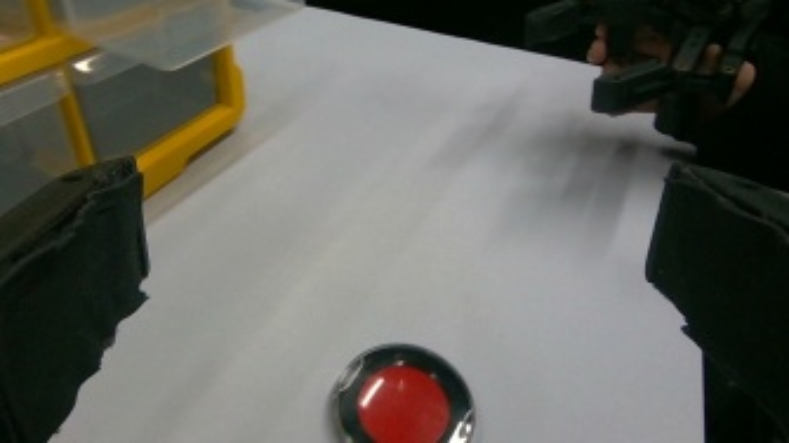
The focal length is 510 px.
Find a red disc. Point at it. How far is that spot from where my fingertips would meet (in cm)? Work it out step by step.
Where the fingertips would meet: at (395, 189), depth ≈ 11.2 cm
Red disc: at (401, 401), depth ≈ 22.2 cm
Forward = object depth − fingertip depth = 22.2 − 11.2 = 11.0 cm
Right of the fingertips ≈ 1.4 cm
Down from the fingertips ≈ 9.9 cm
Total distance = √(forward² + right² + down²) = √(11.0² + 1.4² + 9.9²) = 14.9 cm
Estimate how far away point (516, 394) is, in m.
0.237
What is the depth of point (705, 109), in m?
0.350
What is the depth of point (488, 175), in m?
0.380
